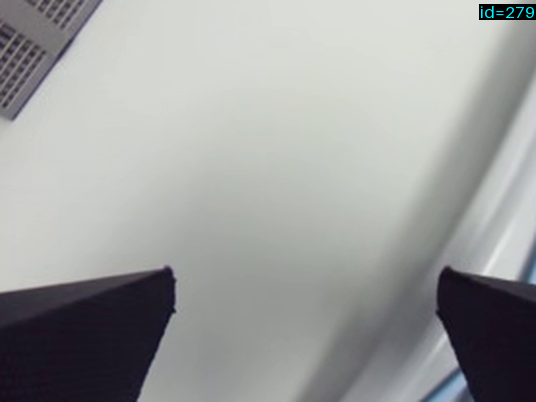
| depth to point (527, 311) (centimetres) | 6.4 |
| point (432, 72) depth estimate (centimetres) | 19.6 |
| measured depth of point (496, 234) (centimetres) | 16.8 |
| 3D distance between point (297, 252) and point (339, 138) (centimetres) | 5.8 |
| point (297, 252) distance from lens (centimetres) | 20.3 |
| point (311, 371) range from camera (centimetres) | 19.0 |
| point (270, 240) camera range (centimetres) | 20.9 |
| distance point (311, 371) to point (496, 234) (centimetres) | 10.2 |
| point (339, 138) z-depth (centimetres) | 20.6 |
